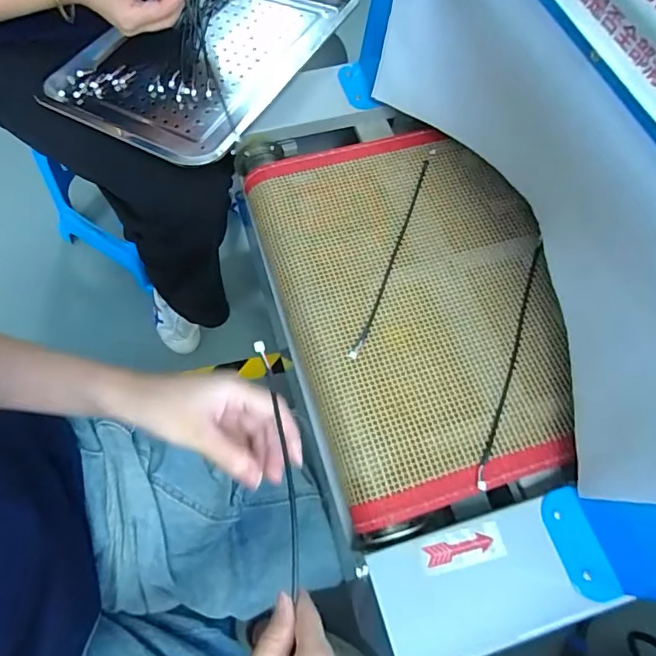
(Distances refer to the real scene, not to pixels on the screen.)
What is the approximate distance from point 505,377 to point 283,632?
1.058ft

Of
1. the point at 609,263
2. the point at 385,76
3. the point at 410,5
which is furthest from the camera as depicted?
the point at 385,76

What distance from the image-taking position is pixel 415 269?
0.549 meters

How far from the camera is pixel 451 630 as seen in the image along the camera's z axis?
437 mm

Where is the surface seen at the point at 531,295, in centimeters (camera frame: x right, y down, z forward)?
(21.2, -4.1, 55.9)

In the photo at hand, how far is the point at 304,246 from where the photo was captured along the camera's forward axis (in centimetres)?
54.9

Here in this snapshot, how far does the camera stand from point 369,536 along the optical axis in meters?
0.470

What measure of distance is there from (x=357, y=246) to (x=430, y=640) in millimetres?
347

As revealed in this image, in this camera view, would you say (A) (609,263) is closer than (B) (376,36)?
Yes

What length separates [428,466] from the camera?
48.3 centimetres

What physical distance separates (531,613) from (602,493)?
0.107 metres

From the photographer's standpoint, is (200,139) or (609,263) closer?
(609,263)

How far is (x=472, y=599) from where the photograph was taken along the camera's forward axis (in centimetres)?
44.5

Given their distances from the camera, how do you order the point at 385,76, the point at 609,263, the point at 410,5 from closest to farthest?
the point at 609,263 → the point at 410,5 → the point at 385,76

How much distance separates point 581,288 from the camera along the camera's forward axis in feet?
1.599

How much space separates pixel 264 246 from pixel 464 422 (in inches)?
10.56

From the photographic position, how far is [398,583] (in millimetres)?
445

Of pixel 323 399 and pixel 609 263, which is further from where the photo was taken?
pixel 323 399

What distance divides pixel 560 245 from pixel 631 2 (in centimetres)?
26.7

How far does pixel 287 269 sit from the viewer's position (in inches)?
21.34

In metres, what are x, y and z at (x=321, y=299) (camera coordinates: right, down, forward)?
(-0.010, -0.034, 0.532)

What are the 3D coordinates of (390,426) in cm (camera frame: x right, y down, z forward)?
(5.4, 8.5, 49.3)

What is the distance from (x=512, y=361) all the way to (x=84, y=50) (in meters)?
0.650
